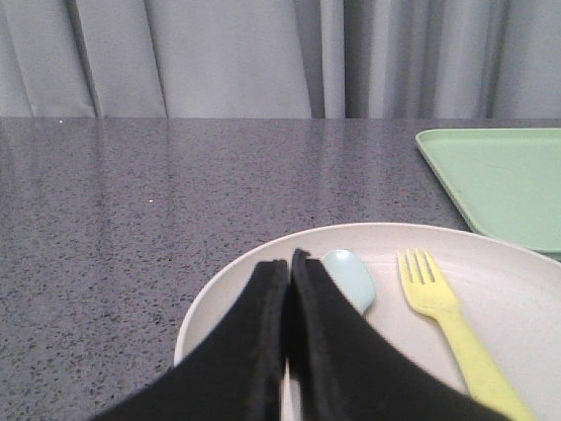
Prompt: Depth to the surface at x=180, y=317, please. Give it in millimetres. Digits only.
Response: 268

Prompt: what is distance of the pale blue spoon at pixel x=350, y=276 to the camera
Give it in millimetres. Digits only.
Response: 275

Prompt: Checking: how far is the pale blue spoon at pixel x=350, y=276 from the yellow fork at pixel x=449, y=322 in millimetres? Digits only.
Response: 55

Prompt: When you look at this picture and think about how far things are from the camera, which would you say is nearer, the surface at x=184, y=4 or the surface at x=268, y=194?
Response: surface at x=268, y=194

